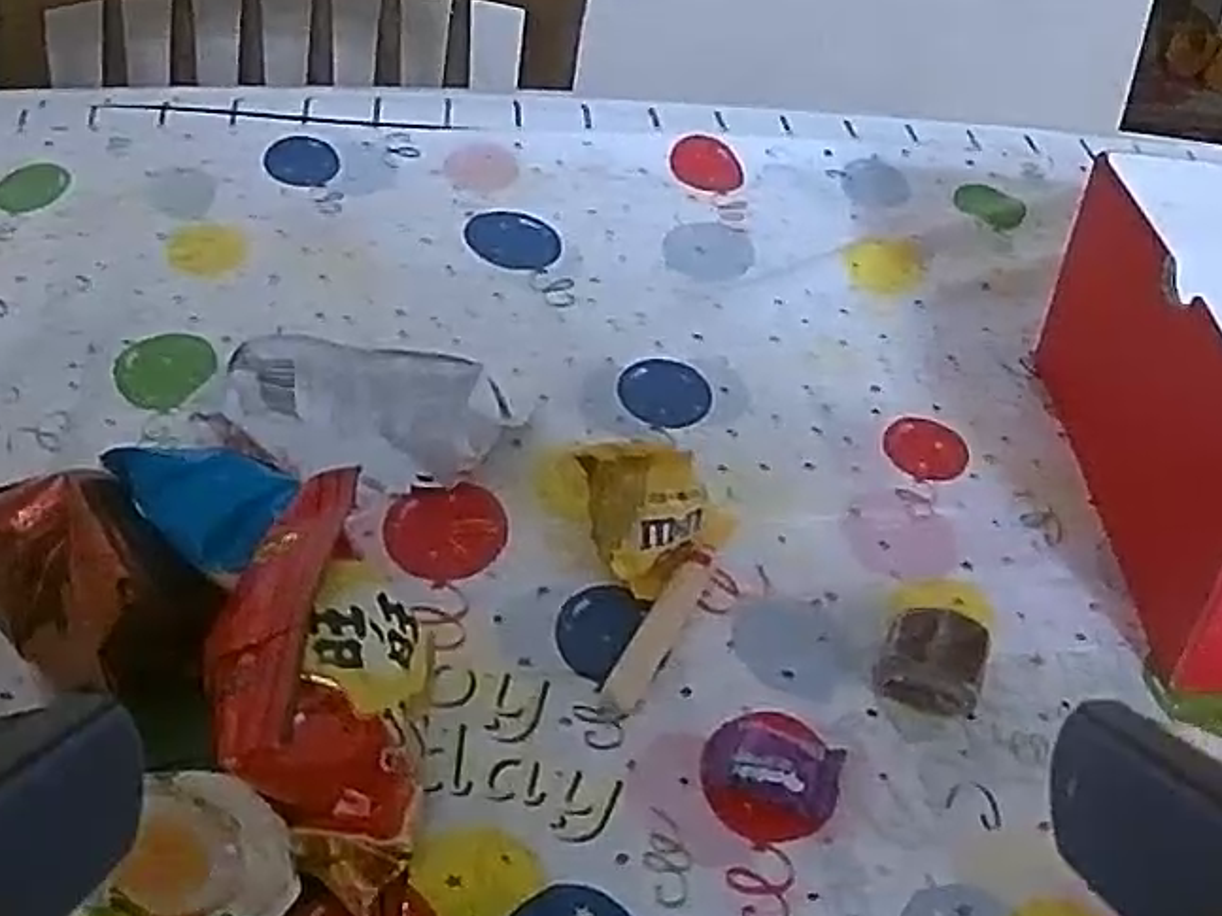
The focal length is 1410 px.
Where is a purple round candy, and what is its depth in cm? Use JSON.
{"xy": [771, 767], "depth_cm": 40.9}
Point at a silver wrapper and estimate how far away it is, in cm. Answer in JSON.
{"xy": [371, 393], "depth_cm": 50.8}
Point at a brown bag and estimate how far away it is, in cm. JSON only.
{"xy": [21, 558], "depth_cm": 39.5}
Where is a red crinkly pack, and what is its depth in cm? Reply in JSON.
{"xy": [314, 686], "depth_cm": 35.2}
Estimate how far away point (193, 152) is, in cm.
69.1
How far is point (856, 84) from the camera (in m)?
1.511
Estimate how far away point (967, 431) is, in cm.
56.7
